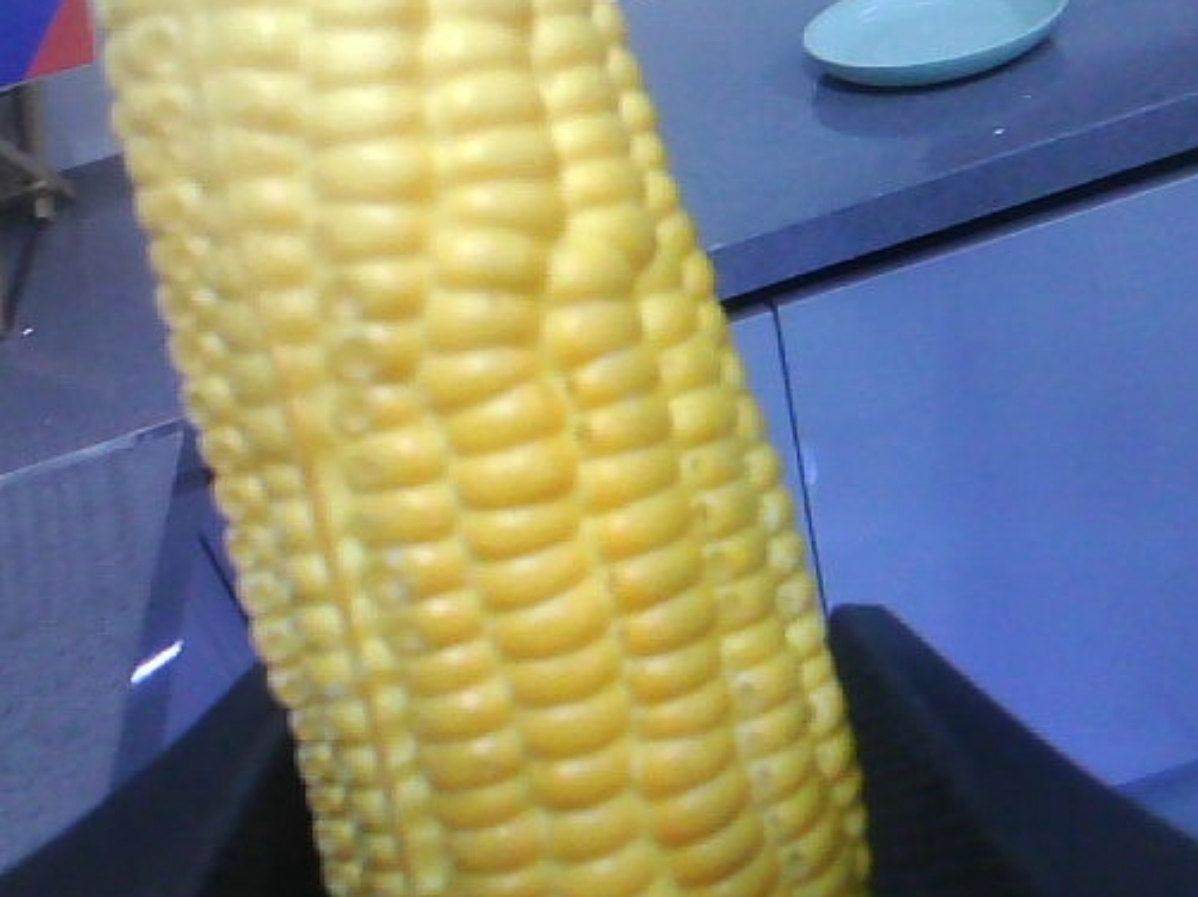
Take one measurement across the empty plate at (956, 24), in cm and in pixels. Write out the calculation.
Physical size ≈ 20.4 cm
Opposite edges: (803, 47), (1065, 9)
Size in pixels = √((1065 − 803)² + (47 − 9)²) = 265 px
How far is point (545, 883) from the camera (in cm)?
8.3
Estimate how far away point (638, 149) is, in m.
0.089
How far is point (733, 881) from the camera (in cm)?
8.6
